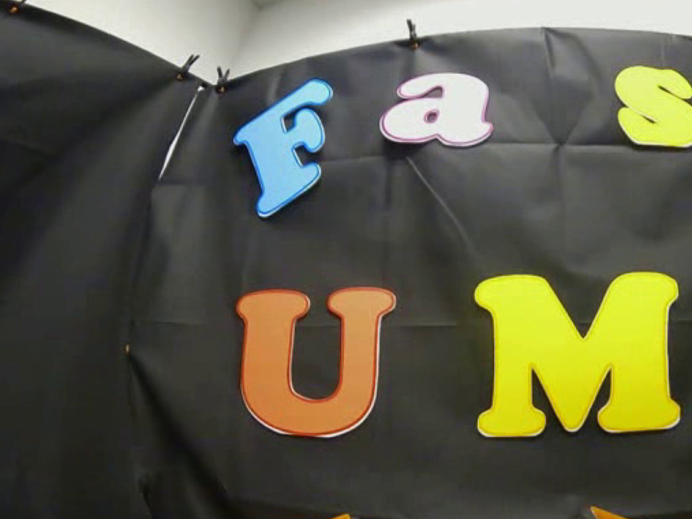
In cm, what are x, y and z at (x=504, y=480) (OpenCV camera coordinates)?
(24.1, 40.3, 58.8)

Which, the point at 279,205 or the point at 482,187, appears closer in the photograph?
the point at 482,187

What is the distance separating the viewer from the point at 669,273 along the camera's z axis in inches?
23.46

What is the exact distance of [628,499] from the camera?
1.636ft

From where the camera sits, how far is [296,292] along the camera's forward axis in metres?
0.839

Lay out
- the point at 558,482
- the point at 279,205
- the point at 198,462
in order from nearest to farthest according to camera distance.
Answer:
the point at 558,482
the point at 198,462
the point at 279,205

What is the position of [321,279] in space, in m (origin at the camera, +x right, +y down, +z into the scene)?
(-0.047, 0.041, 0.839)

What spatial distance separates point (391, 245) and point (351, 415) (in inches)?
14.11

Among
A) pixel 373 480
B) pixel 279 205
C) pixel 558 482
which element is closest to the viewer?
pixel 558 482

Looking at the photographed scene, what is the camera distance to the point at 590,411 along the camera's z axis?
57.7cm

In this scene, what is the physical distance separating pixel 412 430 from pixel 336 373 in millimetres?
176

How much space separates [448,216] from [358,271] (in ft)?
0.666

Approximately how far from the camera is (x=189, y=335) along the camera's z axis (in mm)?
853

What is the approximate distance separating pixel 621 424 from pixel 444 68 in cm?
100.4

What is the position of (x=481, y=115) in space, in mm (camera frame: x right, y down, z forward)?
(275, -376, 904)

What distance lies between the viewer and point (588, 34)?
920 millimetres

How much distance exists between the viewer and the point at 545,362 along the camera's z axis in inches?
24.71

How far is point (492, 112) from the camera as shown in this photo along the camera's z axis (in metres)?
0.900

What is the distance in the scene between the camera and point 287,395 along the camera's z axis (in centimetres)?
75.6

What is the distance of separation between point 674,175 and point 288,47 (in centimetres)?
137.7

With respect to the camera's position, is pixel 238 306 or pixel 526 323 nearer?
pixel 526 323

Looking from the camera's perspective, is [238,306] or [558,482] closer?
[558,482]

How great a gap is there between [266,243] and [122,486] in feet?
2.172
